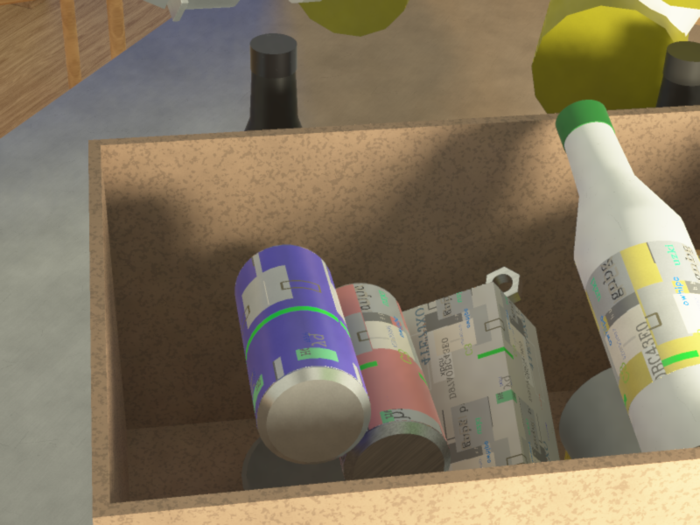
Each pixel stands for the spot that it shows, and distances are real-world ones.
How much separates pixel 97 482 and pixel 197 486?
12.14 inches

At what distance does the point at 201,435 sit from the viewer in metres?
0.898

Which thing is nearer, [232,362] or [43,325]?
[232,362]

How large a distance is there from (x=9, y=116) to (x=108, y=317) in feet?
7.352

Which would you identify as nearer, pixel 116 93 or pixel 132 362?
pixel 132 362

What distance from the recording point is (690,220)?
0.876m

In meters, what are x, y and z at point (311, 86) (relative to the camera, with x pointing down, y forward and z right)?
(-0.170, 1.309, -0.037)

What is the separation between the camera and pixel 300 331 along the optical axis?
641mm

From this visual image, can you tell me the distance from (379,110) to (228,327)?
0.459 metres

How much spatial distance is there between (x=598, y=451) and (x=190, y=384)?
0.907ft

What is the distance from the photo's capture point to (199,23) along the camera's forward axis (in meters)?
1.417

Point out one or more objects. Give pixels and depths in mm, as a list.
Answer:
- can (299, 357): 621 mm

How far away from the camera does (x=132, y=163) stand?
0.785 m

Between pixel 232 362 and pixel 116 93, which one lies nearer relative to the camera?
pixel 232 362

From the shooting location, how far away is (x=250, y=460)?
2.757 feet

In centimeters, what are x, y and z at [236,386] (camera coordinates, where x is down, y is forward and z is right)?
(8.1, 89.4, -7.5)

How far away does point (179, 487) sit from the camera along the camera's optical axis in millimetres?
858

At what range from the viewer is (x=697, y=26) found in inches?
56.79
